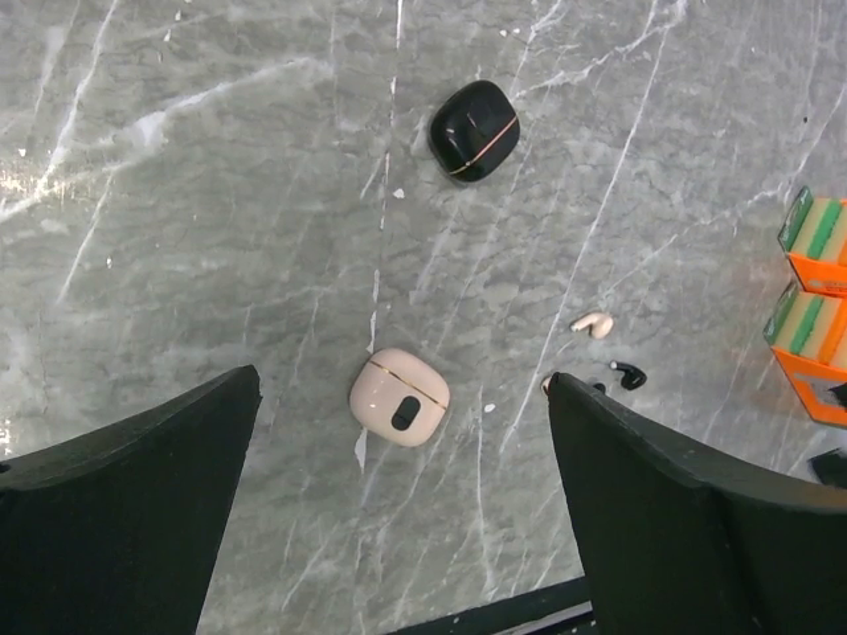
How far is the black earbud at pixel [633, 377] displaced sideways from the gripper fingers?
right 16.1 centimeters
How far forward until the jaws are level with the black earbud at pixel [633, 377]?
around 13.2 centimeters
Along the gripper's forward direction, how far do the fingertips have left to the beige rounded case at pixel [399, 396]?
around 5.8 centimeters
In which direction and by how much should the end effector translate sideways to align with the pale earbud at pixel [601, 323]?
right 12.8 centimeters
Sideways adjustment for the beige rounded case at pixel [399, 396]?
left 0.7 centimeters
